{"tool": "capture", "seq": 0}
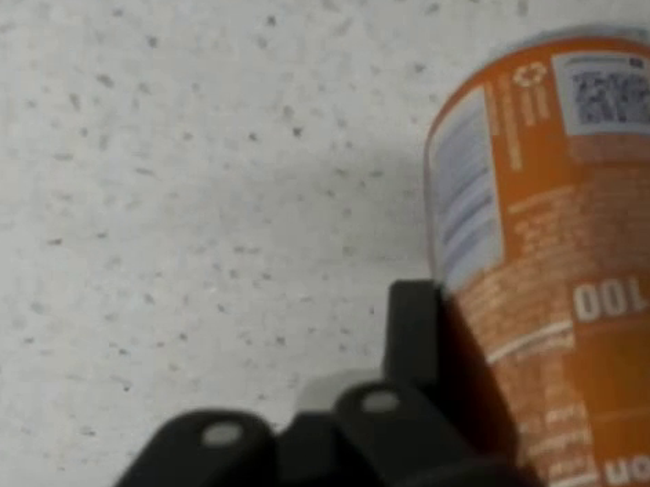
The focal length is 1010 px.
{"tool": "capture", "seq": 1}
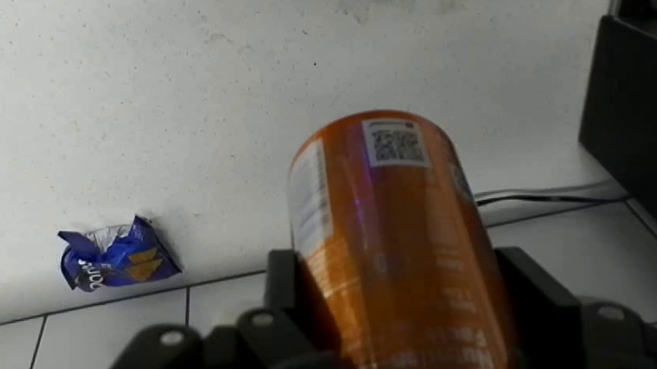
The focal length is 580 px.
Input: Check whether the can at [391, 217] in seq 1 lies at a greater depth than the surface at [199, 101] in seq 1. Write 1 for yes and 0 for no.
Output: 0
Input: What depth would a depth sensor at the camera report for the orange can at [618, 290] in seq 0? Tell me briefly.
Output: Estimated at 0.128 meters.
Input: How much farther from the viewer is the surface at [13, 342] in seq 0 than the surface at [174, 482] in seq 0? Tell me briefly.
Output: 0.122 meters behind.
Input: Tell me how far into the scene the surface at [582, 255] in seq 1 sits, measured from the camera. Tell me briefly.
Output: Estimated at 0.734 meters.
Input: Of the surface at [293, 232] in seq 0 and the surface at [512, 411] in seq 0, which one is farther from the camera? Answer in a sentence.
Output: The surface at [293, 232] in seq 0 is more distant.
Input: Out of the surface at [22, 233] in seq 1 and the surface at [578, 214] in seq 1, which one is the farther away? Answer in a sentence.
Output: That would be the surface at [578, 214] in seq 1.
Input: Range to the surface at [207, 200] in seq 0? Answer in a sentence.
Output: I'd say 0.202 meters.
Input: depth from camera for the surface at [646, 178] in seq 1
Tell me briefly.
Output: Depth: 0.600 meters.
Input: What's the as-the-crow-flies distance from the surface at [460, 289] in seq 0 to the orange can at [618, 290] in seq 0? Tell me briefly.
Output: About 0.026 meters.
